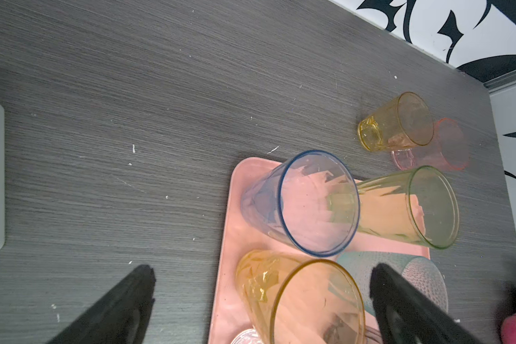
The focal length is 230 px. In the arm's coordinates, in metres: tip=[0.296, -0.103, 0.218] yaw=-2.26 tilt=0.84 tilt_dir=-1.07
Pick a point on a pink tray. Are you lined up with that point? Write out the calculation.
Pink tray: pixel (242, 238)
Going straight down, the gripper lands at: (193, 242)
Gap right in the picture ≈ 0.061 m
Gap up in the picture ≈ 0.003 m
Picture right, in the arm's axes = (cos(yaw), sin(yaw)) = (cos(-2.26), sin(-2.26)) = (-0.636, -0.772)
Picture up, in the arm's axes = (-sin(yaw), cos(yaw)) = (0.772, -0.636)
Move = gap right × picture right + gap up × picture up = 0.061 × (-0.636, -0.772) + 0.003 × (0.772, -0.636) = (-0.036, -0.049) m
Target = tip + move = (0.296, -0.103) + (-0.036, -0.049) = (0.260, -0.152) m
Distance to move = √((-0.036)² + (-0.049)²) = 0.061 m
Lined up (within 0.02 m)? 0.061 ≥ 0.02, so no
